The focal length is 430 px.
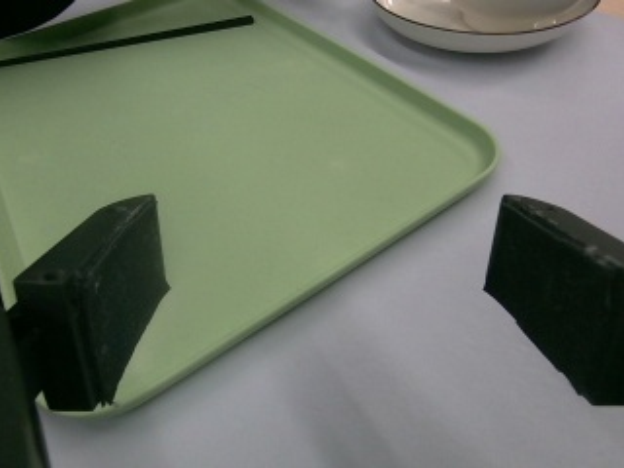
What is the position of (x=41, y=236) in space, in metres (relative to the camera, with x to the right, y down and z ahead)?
(-0.149, 0.002, 0.230)

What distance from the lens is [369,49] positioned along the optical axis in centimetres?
35.4

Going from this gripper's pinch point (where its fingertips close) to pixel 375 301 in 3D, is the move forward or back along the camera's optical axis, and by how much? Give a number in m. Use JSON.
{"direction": "forward", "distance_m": 0.084}

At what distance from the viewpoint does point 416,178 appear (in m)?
0.245

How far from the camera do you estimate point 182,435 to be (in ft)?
0.529

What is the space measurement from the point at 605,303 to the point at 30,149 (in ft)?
1.075

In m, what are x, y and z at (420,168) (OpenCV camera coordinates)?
(0.063, -0.038, 0.250)

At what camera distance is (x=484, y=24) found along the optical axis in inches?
13.75

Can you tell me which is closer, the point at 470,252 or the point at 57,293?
the point at 57,293

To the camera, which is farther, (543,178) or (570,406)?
(543,178)

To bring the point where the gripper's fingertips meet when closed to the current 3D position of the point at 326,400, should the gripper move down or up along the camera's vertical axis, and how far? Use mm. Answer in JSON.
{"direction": "down", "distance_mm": 60}

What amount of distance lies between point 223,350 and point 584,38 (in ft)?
1.227

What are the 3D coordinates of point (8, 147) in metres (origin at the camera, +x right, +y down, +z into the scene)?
(-0.208, -0.060, 0.285)

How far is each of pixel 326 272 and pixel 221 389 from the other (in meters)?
0.071

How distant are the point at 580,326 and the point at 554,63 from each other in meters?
0.319

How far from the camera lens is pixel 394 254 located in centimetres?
21.4

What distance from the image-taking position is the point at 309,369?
17.7cm

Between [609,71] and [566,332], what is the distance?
12.63 inches

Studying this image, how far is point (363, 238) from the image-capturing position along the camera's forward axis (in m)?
0.218

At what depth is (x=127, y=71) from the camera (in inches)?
13.56

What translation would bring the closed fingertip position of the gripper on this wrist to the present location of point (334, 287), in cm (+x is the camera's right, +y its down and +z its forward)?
(0.4, 1.9, 9.0)

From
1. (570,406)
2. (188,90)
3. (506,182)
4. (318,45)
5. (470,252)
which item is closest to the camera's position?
(570,406)

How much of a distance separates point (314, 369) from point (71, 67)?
0.334m

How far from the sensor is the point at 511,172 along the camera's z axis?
0.816ft

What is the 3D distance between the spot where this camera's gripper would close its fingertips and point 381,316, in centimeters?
8.8

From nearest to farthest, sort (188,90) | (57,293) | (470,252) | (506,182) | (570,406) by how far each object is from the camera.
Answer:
(57,293), (570,406), (470,252), (506,182), (188,90)

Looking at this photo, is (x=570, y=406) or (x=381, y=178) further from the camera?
(x=381, y=178)
